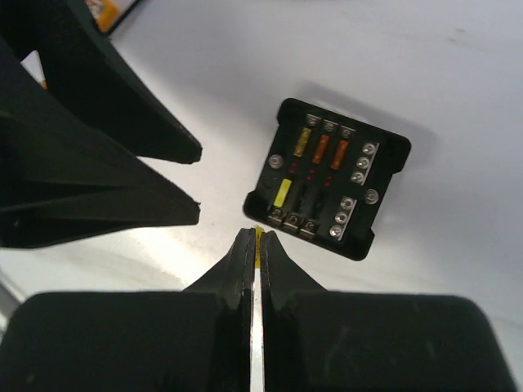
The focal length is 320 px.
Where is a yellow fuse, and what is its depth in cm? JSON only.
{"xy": [286, 184], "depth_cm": 20.8}
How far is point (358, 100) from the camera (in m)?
0.229
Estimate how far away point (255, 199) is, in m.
0.220
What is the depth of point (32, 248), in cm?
13.4
